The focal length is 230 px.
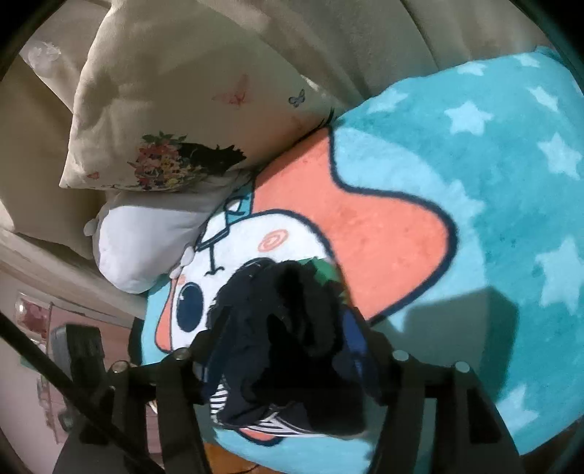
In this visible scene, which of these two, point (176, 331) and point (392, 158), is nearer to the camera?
point (392, 158)

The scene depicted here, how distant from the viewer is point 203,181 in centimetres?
33.0

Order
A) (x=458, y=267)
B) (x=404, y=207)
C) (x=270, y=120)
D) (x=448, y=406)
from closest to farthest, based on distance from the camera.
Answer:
(x=448, y=406)
(x=458, y=267)
(x=404, y=207)
(x=270, y=120)

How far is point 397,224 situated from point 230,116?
20.2cm

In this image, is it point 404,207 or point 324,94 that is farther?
point 324,94

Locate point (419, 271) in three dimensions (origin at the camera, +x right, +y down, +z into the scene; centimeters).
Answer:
(9.9, 1.6, 15.0)

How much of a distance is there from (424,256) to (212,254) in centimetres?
29.9

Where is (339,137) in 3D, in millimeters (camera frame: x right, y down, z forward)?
(61, -136, 241)

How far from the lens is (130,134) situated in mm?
178

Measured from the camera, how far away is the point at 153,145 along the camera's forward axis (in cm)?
20.5

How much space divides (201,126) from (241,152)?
0.075 metres

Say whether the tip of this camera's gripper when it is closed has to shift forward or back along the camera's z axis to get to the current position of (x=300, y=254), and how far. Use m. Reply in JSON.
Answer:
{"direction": "forward", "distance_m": 0.099}

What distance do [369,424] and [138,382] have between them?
0.159m

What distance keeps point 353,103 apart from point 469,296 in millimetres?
289

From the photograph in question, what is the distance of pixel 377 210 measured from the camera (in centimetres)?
19.0

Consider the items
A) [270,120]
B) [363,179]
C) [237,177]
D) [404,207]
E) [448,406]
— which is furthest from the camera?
[237,177]

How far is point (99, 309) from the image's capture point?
119.6cm

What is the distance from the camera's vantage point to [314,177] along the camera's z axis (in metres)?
0.248

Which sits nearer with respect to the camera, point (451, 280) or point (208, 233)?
point (451, 280)

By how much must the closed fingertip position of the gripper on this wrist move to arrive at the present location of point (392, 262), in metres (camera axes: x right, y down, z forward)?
(0.082, -0.027, 0.038)

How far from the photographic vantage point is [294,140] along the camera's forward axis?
291 millimetres

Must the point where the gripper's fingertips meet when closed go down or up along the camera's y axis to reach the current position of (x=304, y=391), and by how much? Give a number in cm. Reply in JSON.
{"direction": "down", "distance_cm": 6.6}

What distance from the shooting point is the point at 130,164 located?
22.1 cm

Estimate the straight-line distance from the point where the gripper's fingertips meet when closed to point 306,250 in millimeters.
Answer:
105

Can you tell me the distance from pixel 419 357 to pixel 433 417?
0.164 feet

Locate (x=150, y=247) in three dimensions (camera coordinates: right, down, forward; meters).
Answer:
(-0.250, -0.006, 0.351)

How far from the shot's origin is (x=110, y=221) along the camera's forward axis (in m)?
0.331
